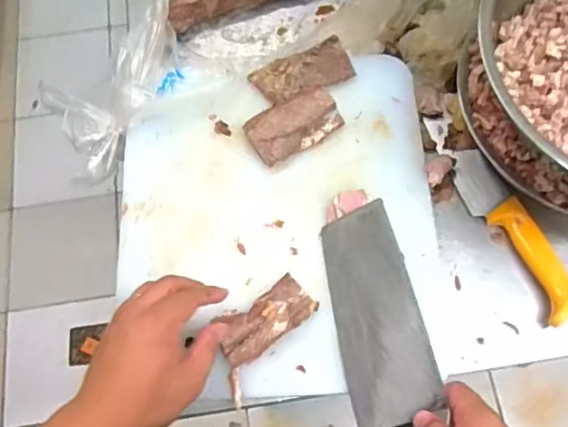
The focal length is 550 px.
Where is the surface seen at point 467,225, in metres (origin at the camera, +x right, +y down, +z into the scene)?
(0.205, 0.014, 0.622)

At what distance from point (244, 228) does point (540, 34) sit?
0.359m

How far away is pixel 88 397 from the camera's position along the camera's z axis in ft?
1.449

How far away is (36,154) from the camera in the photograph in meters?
1.619

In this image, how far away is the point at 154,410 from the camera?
443mm

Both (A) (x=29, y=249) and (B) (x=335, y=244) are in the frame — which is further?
(A) (x=29, y=249)

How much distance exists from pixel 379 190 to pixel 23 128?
1431 millimetres

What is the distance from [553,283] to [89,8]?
175.4cm

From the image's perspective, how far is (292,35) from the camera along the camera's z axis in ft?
2.403

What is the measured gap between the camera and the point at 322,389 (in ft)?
1.824

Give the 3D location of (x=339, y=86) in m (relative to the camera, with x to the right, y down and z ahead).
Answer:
(0.067, -0.153, 0.667)

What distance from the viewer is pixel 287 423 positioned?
1352 mm

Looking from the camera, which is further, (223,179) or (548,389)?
(548,389)

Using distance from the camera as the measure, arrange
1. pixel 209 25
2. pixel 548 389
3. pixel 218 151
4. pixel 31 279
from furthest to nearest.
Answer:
1. pixel 31 279
2. pixel 548 389
3. pixel 209 25
4. pixel 218 151

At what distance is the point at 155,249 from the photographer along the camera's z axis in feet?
1.997

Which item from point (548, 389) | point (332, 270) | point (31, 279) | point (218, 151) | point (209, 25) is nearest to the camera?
point (332, 270)

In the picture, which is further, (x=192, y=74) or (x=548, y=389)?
(x=548, y=389)

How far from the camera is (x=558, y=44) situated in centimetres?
52.8

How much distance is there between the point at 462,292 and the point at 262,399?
241 millimetres

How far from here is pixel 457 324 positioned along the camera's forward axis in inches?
23.12

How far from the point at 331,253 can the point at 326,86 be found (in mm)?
208

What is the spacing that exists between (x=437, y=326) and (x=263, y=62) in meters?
0.370

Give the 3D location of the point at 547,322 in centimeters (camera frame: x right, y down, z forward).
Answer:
(27.6, 11.4, 58.0)
